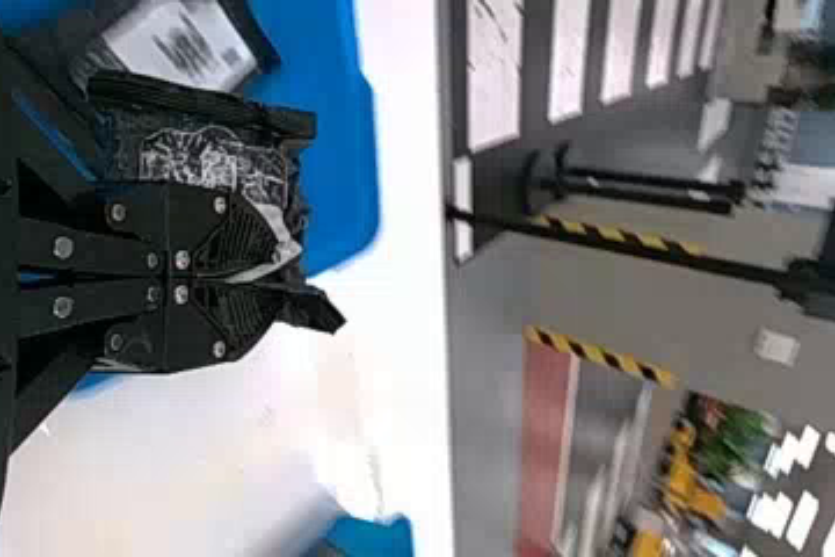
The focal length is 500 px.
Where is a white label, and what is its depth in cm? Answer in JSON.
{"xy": [177, 42], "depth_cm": 26.8}
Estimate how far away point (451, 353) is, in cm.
226.7
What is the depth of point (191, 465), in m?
0.384
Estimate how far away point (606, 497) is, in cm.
630.1
